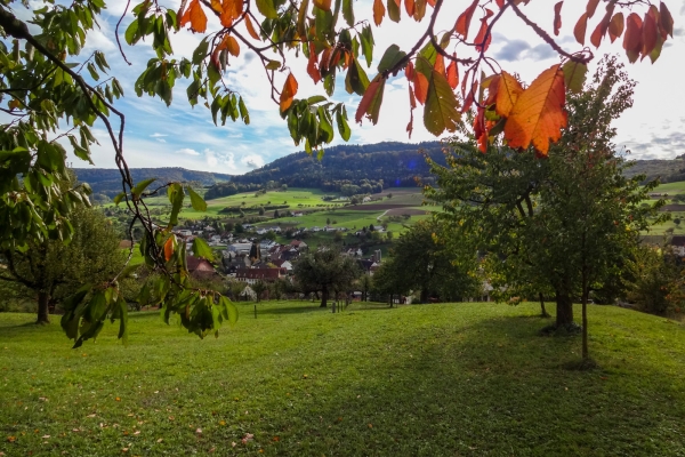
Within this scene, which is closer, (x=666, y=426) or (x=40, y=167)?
(x=40, y=167)

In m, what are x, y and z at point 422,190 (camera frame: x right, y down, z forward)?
(2.72, -1.29, 13.52)

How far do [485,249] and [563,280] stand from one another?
98.0 inches

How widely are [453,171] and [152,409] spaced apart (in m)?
10.3

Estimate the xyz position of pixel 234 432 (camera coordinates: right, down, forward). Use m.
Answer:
(-1.61, 3.04, 5.98)

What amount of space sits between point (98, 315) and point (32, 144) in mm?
1691

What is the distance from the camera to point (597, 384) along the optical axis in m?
7.56

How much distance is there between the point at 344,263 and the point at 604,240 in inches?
1060

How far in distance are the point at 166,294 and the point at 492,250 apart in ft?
37.4

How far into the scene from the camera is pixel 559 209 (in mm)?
9289

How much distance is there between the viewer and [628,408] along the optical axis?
646 centimetres

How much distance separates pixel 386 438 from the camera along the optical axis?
18.9 feet

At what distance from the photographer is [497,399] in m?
7.08

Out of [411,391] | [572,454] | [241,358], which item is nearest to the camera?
[572,454]

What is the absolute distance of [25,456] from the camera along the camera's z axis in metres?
4.99

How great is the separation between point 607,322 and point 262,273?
59.9 metres

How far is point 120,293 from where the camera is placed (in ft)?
4.59

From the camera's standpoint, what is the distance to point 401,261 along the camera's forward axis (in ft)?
107

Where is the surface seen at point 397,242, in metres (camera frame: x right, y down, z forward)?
(4.62, 1.19, 33.38)

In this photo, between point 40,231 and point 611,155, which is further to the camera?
point 611,155

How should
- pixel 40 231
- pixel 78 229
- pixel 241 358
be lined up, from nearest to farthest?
pixel 40 231, pixel 241 358, pixel 78 229

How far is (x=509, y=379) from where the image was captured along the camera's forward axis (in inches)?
318

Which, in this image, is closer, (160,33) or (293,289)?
(160,33)
